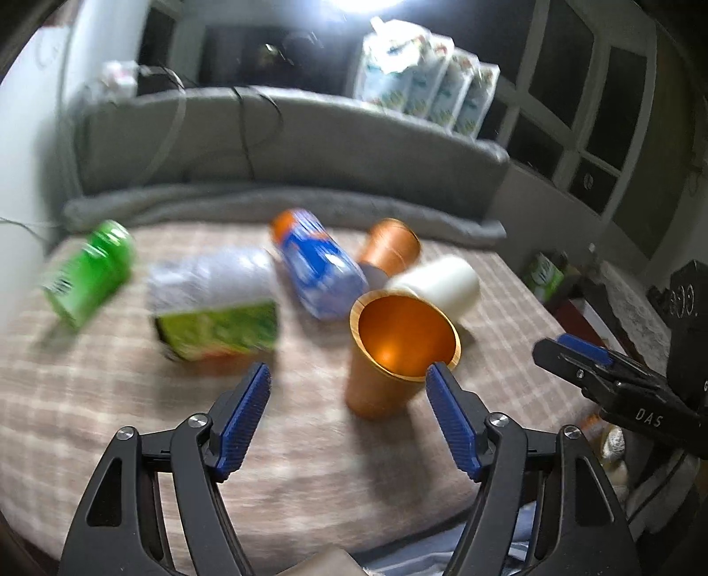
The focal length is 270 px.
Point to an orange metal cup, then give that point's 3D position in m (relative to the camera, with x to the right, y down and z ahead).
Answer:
(398, 355), at (0.038, 0.046, 0.205)

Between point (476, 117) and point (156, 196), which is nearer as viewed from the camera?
point (156, 196)

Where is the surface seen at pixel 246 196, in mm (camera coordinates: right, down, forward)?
(-150, -145, 363)

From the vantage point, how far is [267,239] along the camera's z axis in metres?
0.365

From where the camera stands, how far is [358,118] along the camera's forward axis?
35.6cm

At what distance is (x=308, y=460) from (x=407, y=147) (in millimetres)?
452

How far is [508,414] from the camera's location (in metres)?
0.226

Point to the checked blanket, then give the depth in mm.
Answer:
[310, 443], 176 mm

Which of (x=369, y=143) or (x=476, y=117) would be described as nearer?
(x=369, y=143)

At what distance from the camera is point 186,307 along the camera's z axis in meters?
0.162

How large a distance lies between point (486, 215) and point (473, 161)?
0.471 feet

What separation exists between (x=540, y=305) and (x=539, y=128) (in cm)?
151.9

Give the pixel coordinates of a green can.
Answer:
(89, 270)

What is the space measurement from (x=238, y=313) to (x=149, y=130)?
35.5cm

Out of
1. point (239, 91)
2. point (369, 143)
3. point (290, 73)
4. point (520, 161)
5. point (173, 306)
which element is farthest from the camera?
point (520, 161)

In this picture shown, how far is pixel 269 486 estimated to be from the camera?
0.144m

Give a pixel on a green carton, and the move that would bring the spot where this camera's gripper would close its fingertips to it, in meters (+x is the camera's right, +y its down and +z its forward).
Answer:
(217, 310), offset (-0.089, -0.024, 0.040)

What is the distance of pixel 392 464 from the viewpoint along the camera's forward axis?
6.91 inches

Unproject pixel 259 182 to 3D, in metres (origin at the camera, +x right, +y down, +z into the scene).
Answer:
(-0.140, -0.176, 0.384)

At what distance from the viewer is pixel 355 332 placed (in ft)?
0.513

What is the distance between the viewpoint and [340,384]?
0.729 ft
